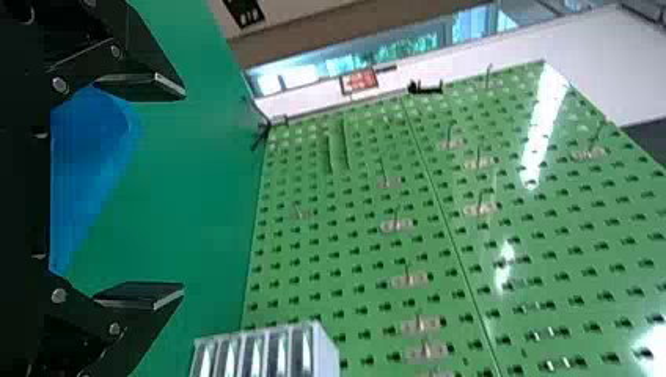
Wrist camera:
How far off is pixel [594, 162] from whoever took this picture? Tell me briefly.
Estimated at 809 mm.
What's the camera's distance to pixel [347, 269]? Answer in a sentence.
It's about 781 mm away.
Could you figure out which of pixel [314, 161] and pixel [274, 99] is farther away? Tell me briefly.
Looks like pixel [274, 99].
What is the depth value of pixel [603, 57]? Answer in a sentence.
I'd estimate 1208 mm.
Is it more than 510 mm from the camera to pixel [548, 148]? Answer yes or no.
Yes.
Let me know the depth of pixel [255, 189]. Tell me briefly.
Depth: 1018 mm.
